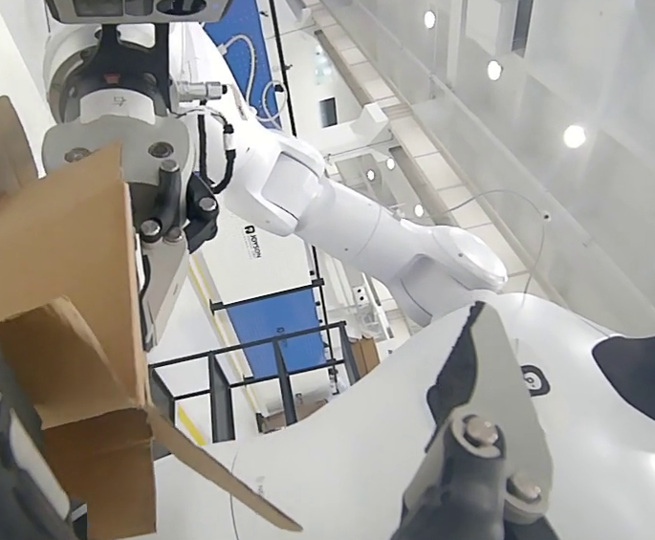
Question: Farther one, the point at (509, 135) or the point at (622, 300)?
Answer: The point at (509, 135)

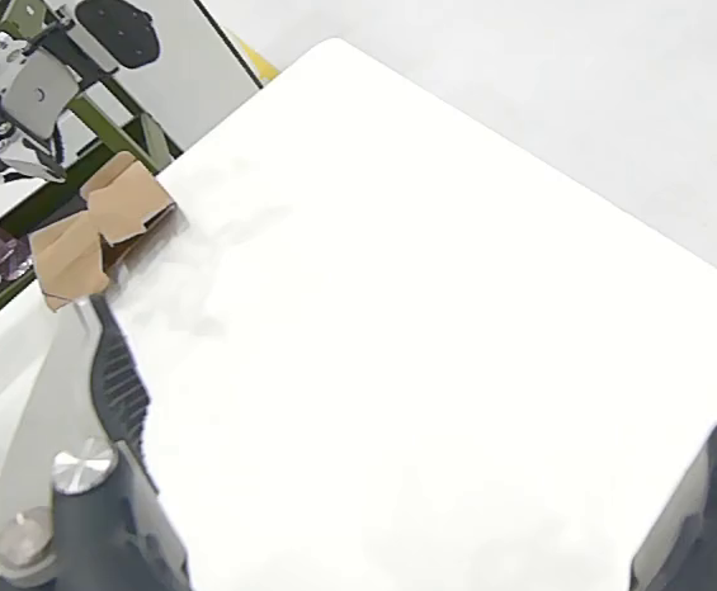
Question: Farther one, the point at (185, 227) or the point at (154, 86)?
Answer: The point at (154, 86)

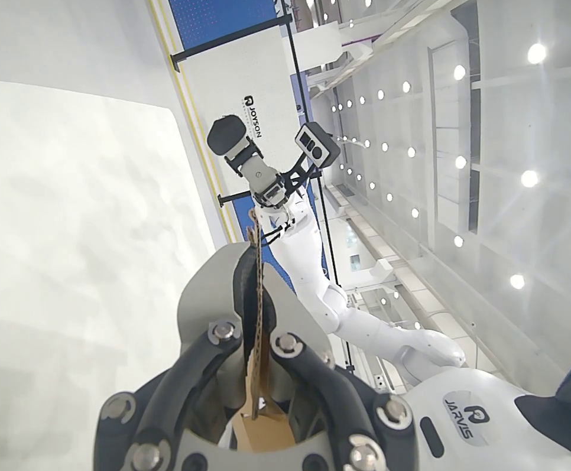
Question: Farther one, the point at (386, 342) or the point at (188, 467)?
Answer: The point at (386, 342)

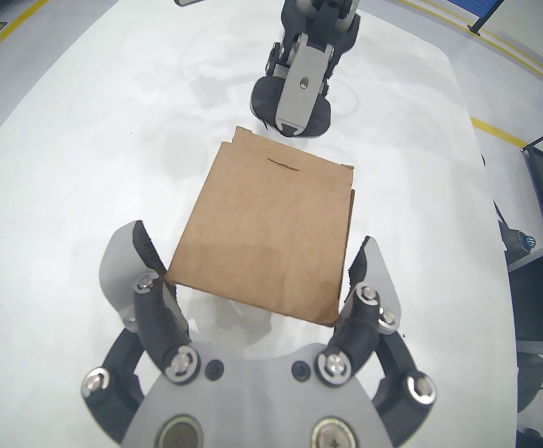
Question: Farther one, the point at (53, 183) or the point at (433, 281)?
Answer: The point at (433, 281)

